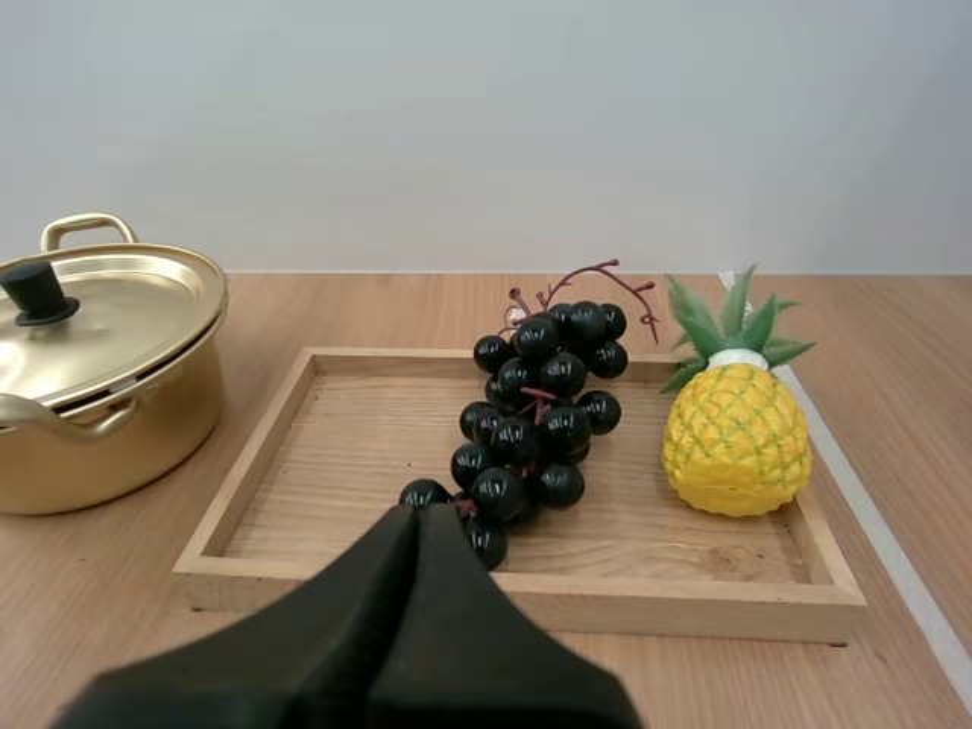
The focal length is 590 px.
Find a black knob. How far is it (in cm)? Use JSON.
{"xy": [32, 284], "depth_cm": 27.6}
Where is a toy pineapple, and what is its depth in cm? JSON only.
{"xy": [737, 456], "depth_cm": 23.1}
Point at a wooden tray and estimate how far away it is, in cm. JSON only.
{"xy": [359, 421], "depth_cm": 32.6}
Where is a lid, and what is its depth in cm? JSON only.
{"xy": [129, 304], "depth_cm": 30.6}
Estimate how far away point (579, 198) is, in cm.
44.7
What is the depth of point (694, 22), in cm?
37.3
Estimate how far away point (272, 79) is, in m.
0.41
